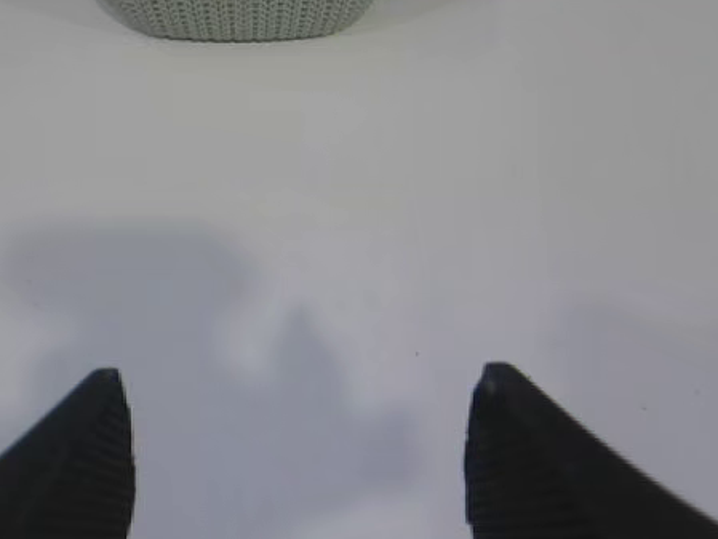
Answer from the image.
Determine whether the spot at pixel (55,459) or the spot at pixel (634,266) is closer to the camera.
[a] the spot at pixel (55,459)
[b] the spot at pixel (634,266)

[a]

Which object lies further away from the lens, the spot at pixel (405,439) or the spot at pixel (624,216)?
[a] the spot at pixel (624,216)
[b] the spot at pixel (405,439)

[a]

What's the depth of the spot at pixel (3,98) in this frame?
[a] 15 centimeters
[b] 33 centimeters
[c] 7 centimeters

[b]

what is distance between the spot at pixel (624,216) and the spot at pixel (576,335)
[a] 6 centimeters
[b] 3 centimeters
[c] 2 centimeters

[a]

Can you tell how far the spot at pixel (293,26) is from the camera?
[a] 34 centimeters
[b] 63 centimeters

[a]

